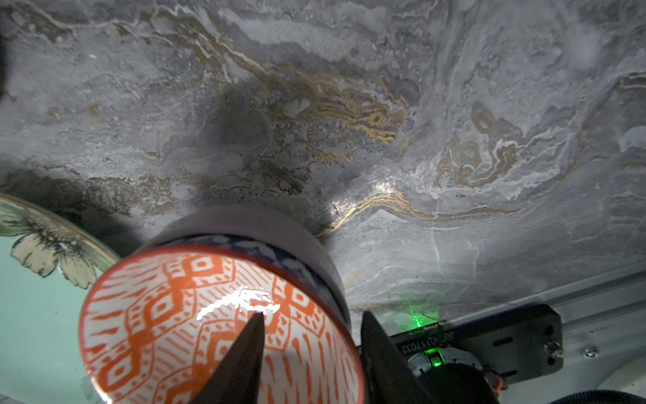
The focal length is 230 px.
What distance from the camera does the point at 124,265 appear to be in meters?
0.08

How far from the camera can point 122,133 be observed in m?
0.14

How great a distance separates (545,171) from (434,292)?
10.8cm

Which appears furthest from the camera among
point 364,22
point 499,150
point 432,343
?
point 432,343

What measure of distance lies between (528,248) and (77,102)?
312 mm

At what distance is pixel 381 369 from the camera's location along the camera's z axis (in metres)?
0.07

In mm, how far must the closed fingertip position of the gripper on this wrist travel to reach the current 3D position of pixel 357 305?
105

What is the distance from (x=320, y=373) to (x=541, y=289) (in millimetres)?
188

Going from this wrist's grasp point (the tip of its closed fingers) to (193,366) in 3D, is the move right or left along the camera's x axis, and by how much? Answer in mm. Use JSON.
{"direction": "left", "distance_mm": 66}

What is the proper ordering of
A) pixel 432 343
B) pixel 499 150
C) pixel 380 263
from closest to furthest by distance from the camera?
pixel 499 150, pixel 380 263, pixel 432 343

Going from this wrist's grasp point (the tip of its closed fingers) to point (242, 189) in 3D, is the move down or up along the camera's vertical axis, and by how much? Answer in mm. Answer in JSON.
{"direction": "up", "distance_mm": 55}

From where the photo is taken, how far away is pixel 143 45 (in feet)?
0.41

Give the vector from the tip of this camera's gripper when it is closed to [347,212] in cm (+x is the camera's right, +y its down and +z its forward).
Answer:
(2.6, -4.0, 6.3)

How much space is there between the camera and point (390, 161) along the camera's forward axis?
14.4 cm

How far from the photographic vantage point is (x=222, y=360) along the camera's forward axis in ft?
0.22

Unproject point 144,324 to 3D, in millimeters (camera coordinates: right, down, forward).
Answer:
(-84, 60, 114)

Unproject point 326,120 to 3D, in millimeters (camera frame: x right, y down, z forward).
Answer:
(8, -43, 136)

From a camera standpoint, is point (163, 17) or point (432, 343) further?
point (432, 343)

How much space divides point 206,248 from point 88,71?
5.30 inches

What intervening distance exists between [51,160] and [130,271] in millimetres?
122

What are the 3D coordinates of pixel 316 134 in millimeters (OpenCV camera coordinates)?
(2, -36, 139)

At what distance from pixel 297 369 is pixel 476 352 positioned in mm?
162

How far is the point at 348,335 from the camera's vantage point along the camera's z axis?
0.264 feet

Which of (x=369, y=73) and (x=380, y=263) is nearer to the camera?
(x=369, y=73)

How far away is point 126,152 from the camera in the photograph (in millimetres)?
144

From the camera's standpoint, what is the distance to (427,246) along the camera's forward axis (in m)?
0.17

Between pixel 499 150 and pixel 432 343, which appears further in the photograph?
pixel 432 343
